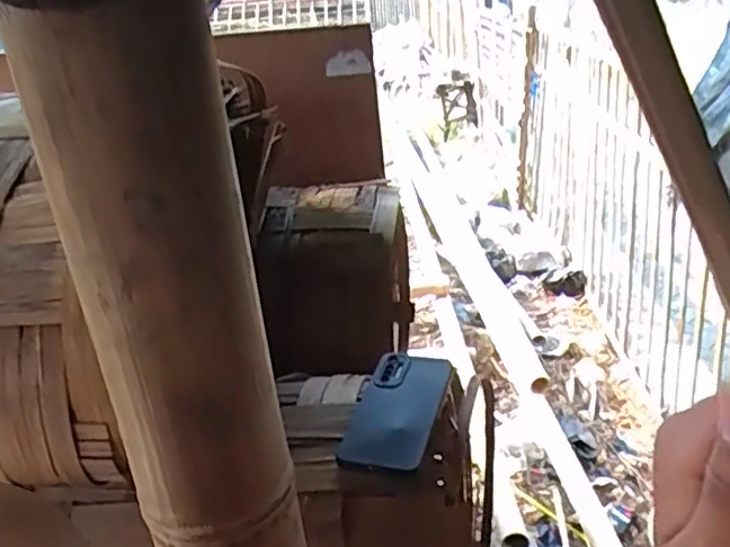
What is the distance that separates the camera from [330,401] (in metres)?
0.699

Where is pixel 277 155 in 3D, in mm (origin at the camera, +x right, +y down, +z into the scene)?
(-134, -181, 1054)

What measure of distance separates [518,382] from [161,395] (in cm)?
212.9

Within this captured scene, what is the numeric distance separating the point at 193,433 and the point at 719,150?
146.9 centimetres

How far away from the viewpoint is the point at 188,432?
13.02 inches

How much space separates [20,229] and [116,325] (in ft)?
0.723

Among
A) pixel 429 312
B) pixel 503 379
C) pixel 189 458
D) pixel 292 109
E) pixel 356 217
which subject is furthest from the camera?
pixel 429 312

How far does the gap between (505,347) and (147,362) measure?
2.283 meters

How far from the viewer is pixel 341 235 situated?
920 millimetres

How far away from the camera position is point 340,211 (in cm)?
91.5

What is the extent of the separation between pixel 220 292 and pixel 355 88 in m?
0.919

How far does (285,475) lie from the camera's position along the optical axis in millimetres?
377

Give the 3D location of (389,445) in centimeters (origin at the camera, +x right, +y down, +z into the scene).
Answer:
(2.1, 15.2, 60.8)

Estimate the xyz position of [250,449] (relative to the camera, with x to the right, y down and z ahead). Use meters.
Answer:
(-0.058, 0.089, 0.348)

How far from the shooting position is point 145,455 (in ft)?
1.112

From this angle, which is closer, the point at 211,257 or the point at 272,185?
the point at 211,257

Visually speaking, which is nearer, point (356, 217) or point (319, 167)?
point (356, 217)

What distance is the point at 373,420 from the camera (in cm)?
64.1

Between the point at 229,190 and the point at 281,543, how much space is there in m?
0.205

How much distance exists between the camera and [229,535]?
1.168 feet

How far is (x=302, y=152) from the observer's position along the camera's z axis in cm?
108.7

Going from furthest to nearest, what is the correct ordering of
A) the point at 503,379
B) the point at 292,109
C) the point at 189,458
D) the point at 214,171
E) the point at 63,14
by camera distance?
the point at 503,379 > the point at 292,109 > the point at 189,458 > the point at 214,171 > the point at 63,14

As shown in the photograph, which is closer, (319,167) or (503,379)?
(319,167)
